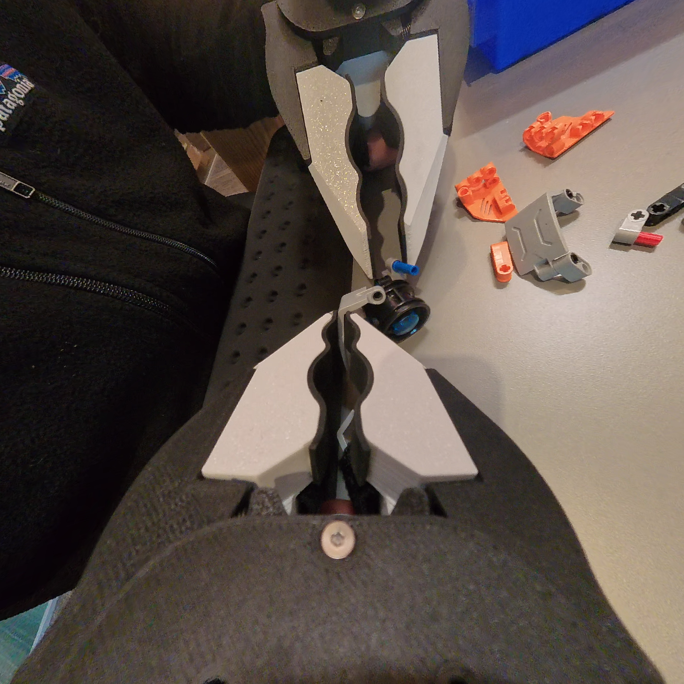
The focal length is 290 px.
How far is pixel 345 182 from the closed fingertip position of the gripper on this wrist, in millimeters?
66

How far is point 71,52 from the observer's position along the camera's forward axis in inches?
6.73

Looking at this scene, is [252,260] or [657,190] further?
[252,260]

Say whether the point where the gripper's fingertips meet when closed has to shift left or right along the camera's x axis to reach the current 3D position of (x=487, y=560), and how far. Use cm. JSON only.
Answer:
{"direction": "right", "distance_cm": 2.3}

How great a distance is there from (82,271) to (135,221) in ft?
0.15

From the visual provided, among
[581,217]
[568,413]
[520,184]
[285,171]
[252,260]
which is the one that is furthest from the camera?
[285,171]

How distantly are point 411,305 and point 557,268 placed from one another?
7.3cm

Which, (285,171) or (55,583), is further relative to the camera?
(285,171)

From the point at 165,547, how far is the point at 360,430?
0.04 meters

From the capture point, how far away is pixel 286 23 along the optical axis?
0.14 metres

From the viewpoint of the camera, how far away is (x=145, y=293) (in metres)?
0.16

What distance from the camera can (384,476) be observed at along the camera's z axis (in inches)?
2.76

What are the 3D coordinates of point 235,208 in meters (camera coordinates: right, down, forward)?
(-0.097, -0.122, 0.262)

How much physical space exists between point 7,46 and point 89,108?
34 mm

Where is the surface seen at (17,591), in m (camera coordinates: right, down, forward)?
(-0.173, 0.133, 0.153)

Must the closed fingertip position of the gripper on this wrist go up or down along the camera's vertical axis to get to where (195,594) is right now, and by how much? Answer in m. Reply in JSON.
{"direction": "down", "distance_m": 0.053}

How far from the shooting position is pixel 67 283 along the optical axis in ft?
0.46

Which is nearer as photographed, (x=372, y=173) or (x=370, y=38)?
(x=370, y=38)

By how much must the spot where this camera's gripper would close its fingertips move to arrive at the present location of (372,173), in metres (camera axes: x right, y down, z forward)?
(0.025, -0.124, 0.084)

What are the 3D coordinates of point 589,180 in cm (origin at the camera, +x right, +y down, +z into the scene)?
(13.8, -9.0, 16.0)

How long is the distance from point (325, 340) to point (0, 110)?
0.20 meters

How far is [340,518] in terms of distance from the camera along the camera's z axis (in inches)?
2.08

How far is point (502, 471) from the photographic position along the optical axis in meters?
0.06

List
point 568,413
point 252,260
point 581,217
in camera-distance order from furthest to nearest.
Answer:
1. point 252,260
2. point 581,217
3. point 568,413

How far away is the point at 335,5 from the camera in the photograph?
0.13 metres

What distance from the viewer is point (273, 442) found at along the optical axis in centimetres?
7.0

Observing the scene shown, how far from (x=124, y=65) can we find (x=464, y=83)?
278mm
